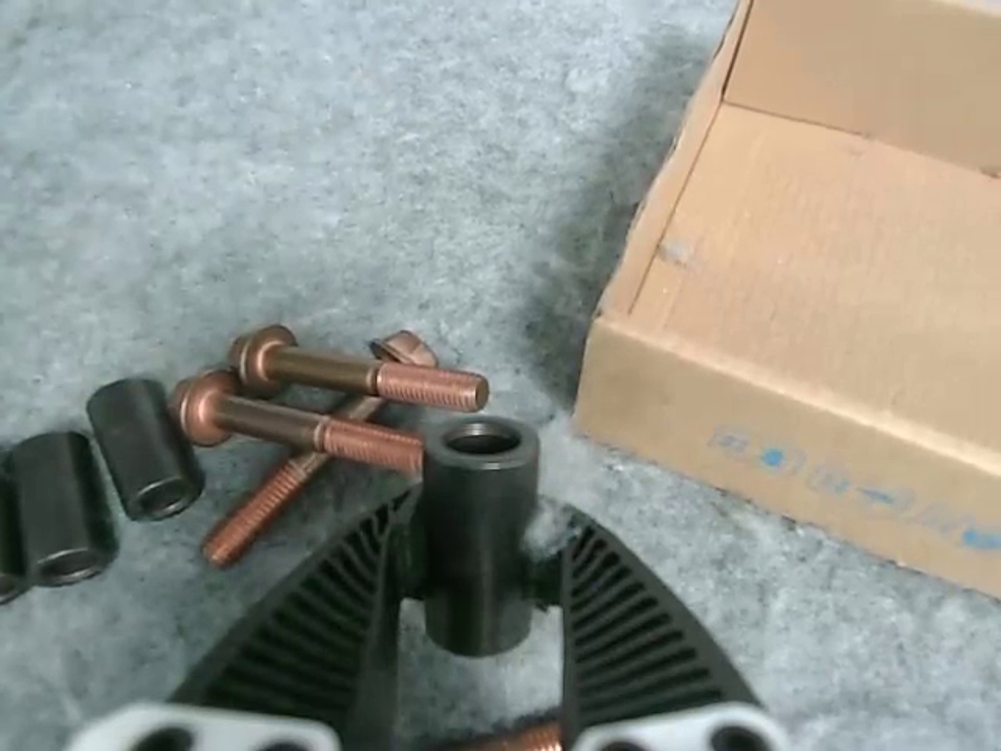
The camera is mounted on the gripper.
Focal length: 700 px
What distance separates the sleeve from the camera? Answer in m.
0.112 m
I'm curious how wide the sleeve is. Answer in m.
0.019 m
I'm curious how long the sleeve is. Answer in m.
0.041 m
